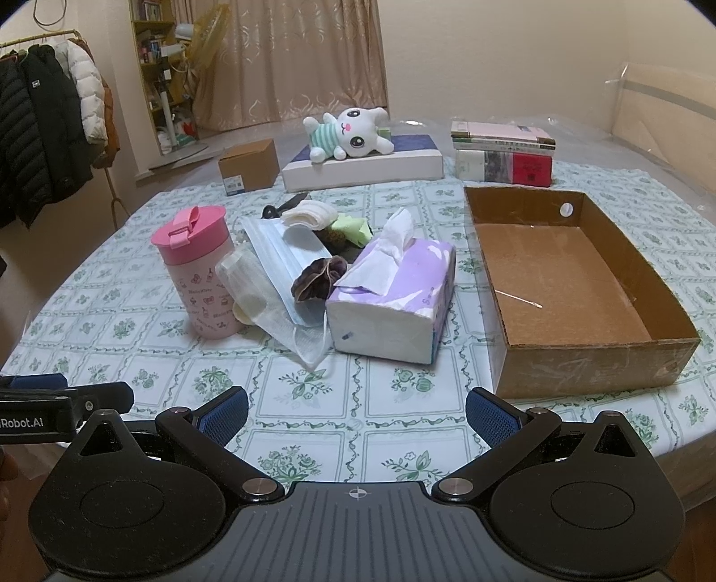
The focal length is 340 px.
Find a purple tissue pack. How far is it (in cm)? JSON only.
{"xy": [394, 304], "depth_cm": 27.3}
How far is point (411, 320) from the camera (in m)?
0.27
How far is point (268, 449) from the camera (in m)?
0.26
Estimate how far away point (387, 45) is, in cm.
114.0
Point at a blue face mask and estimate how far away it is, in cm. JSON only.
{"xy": [287, 269], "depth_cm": 36.6}
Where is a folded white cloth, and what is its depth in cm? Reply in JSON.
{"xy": [309, 215], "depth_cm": 37.5}
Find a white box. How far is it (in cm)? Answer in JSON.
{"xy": [362, 172], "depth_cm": 68.1}
